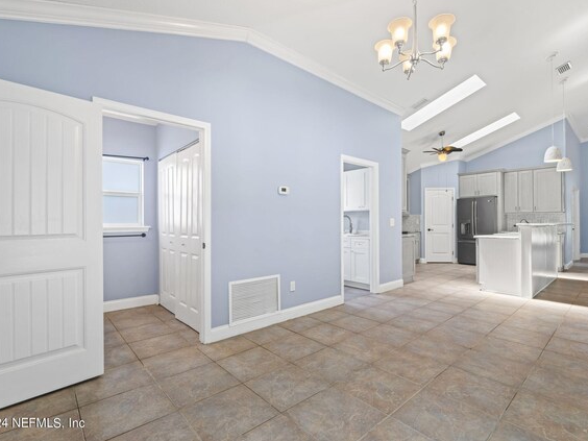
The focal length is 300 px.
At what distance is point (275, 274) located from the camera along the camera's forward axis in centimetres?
355

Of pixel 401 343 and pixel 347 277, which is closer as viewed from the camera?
pixel 401 343

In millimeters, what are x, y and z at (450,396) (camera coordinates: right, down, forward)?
(1054, 1180, 2002)

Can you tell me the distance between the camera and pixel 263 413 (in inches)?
73.9

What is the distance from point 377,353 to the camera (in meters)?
2.68

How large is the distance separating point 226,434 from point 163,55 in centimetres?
302

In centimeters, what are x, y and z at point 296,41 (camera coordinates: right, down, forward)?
(3, -205, 347)

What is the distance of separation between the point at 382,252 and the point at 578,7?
400 centimetres

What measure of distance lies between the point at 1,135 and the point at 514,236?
596cm

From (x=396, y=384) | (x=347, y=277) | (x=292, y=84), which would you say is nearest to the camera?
(x=396, y=384)

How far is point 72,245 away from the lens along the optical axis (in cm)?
225

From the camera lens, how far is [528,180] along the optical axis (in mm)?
7896

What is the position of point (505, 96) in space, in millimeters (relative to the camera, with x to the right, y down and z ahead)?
(4275, -2508, 6006)

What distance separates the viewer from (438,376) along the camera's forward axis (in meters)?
2.26

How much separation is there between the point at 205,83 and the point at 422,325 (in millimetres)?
3467

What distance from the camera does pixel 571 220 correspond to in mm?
7896

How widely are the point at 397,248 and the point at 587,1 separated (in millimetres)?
4008

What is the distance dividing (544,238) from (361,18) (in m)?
4.90

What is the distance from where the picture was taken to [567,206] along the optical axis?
24.3 feet

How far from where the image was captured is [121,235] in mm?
4282

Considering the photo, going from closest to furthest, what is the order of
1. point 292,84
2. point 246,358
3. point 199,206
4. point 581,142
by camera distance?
point 246,358
point 199,206
point 292,84
point 581,142

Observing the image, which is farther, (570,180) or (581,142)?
(581,142)

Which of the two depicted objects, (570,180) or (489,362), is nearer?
(489,362)
